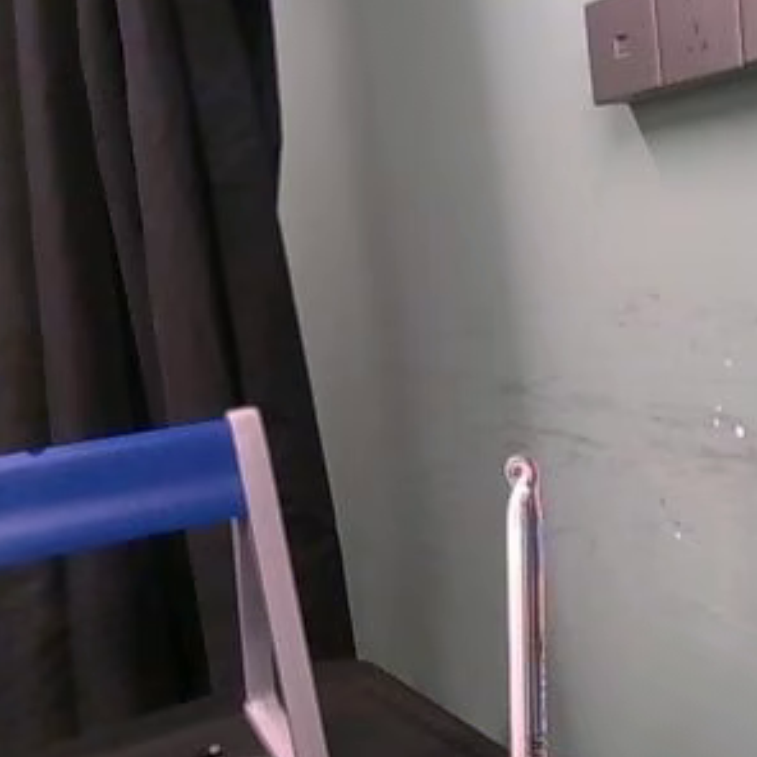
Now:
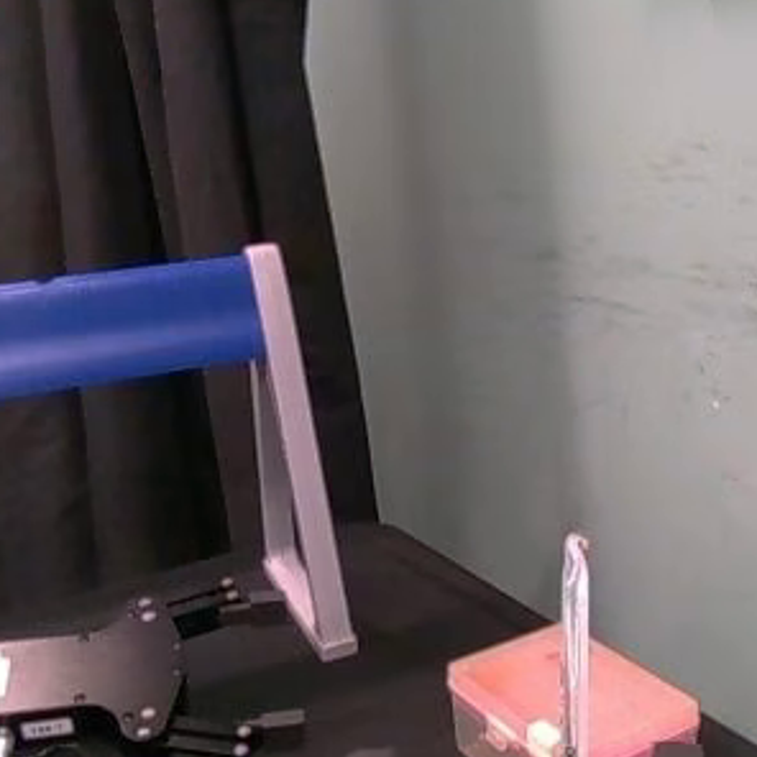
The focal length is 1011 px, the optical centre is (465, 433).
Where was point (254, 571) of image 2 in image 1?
[235, 715]
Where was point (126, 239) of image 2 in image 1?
[107, 383]
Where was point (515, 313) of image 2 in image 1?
[484, 443]
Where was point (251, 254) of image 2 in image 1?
[233, 419]
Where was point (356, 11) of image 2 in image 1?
[327, 156]
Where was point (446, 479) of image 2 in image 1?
[420, 601]
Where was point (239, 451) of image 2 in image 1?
[217, 587]
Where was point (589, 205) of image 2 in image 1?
[551, 345]
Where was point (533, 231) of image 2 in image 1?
[499, 367]
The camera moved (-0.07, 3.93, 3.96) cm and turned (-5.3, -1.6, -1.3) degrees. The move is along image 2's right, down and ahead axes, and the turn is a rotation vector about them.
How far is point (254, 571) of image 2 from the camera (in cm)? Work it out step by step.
Match in image 1: (235, 715)
Lens distortion: small
With the camera's turn undone = (235, 715) rotated by (5.3, 1.6, 1.3) degrees = (264, 610)
Disparity in y = 610 - 571 = 39 px
Pixels from centre = 610 - 433 = 177 px
Depth = (focal length * move down - pixels from centre * move ahead) / disparity = (1011 * 3.93 - 177 * 3.96) / 39 = (3973.23 - 700.92) / 39 = 3272.31 / 39 = 83.9 cm
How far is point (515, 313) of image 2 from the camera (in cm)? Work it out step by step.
Match in image 1: (484, 443)
Lens distortion: small
With the camera's turn undone = (484, 443) rotated by (5.3, 1.6, 1.3) degrees = (513, 350)
Disparity in y = 350 - 313 = 37 px
Pixels from centre = 350 - 433 = -83 px
Depth = (focal length * move down - pixels from centre * move ahead) / disparity = (1011 * 3.93 - (-83) * 3.96) / 37 = (3973.23 - (-328.68)) / 37 = 4301.91 / 37 = 116.3 cm
